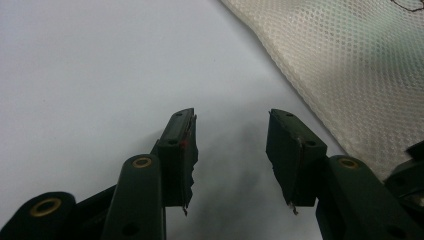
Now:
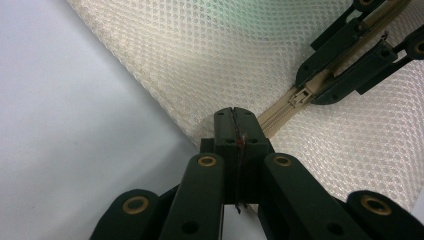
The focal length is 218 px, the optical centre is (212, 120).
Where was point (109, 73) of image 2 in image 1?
[283, 94]
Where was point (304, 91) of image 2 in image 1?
moved
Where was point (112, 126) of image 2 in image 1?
hidden
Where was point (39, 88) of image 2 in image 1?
[232, 97]
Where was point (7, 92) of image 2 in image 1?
[210, 96]
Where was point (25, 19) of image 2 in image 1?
[221, 45]
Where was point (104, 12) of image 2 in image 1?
[283, 46]
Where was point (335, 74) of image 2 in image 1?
moved
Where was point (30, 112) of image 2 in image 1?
[226, 114]
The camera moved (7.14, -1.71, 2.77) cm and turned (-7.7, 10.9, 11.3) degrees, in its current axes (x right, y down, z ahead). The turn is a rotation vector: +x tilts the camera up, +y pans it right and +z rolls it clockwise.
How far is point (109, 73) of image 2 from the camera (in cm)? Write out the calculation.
Same point in image 1: (283, 94)
Lens distortion: small
With the camera's turn undone = (283, 94) rotated by (7.7, -10.9, -11.3) degrees = (232, 56)
Disparity in x = 232 − 109 = 123 px
Pixels from centre = 232 − 212 = 20 px
Depth = (focal length × move right − pixels from centre × move ahead) ÷ disparity = (218 × 7.14 − 20 × 2.77) ÷ 123 = (1556.52 − 55.4) ÷ 123 = 1501.12 ÷ 123 = 12.2 cm
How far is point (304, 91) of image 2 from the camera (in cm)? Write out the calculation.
Same point in image 1: it moved, so can't triangulate
Depth ≈ 12.3 cm
